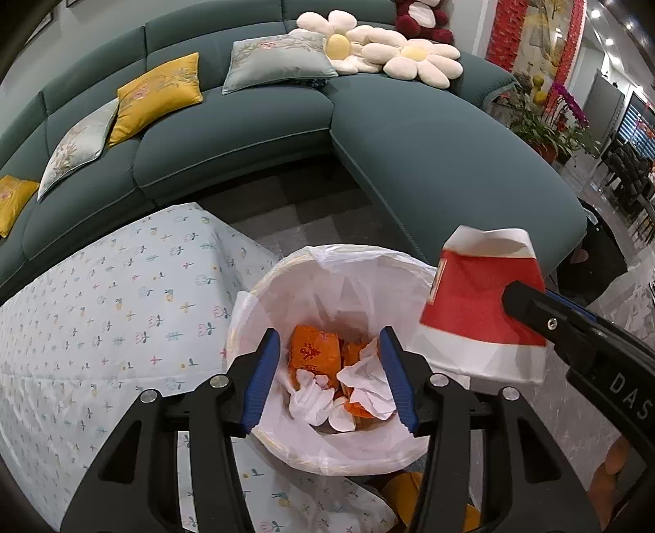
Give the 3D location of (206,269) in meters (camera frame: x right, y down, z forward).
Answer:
(-0.159, 0.004, 0.303)

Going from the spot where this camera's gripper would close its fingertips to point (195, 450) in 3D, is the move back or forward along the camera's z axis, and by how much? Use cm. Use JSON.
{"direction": "back", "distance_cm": 8.7}

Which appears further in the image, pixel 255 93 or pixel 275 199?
pixel 275 199

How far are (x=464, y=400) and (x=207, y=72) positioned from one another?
1321 millimetres

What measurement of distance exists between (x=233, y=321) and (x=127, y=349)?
170 mm

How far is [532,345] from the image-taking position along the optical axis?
0.318ft

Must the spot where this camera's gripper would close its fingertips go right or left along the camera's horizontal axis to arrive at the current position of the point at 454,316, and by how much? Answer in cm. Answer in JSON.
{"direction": "right", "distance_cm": 7.1}

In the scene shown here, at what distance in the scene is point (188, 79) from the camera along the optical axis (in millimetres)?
671

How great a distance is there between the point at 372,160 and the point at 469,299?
1.814ft

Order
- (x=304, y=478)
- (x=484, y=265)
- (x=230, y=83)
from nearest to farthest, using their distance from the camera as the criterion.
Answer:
(x=484, y=265) < (x=304, y=478) < (x=230, y=83)

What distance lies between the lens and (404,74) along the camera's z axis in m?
0.840

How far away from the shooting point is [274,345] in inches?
4.22

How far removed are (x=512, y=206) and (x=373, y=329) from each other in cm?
44.1

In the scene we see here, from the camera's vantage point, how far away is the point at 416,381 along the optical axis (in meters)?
0.076

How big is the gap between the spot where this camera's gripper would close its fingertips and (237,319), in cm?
14.0

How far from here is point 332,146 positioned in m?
0.839

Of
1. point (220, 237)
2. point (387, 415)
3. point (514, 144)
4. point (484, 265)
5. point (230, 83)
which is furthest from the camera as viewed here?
point (230, 83)

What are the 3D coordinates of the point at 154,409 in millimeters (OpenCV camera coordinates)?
(-53, 44, 54)

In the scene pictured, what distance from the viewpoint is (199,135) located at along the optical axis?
62.7 centimetres

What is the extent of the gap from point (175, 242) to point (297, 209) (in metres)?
0.681

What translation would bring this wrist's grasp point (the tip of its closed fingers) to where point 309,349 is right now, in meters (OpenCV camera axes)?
(-0.029, 0.094, 0.246)

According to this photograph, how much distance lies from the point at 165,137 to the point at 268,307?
73.1 centimetres

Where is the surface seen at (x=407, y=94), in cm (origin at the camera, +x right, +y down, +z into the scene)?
(29.7, -64.0, 74.9)

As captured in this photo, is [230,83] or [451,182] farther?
[230,83]

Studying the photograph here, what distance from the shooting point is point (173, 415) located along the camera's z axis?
2.31 inches

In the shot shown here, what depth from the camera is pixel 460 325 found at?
0.408 ft

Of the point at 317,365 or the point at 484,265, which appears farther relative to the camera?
the point at 317,365
